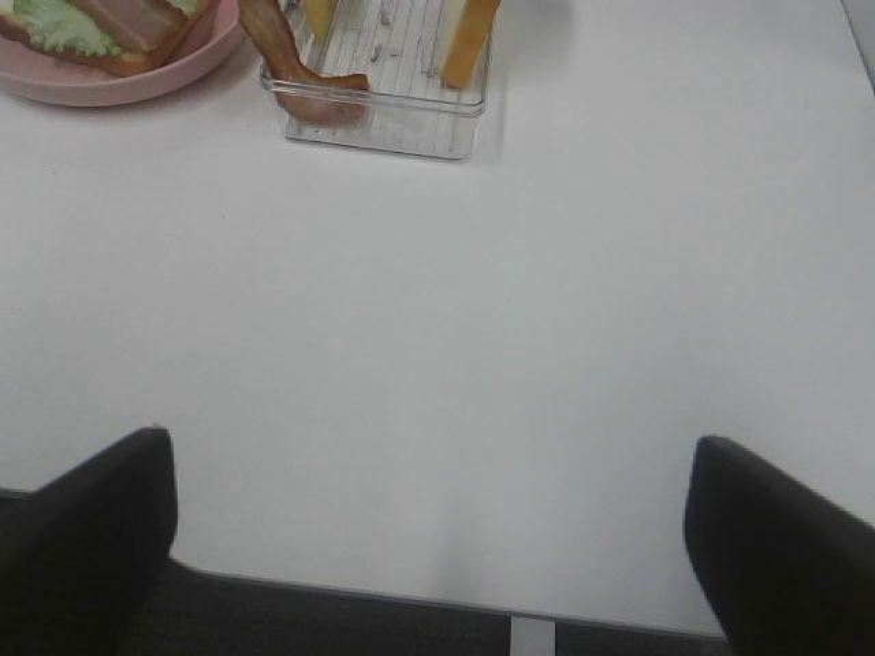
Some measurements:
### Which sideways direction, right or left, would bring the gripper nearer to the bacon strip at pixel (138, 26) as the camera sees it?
Left.

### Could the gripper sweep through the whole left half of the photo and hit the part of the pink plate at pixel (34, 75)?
Yes.

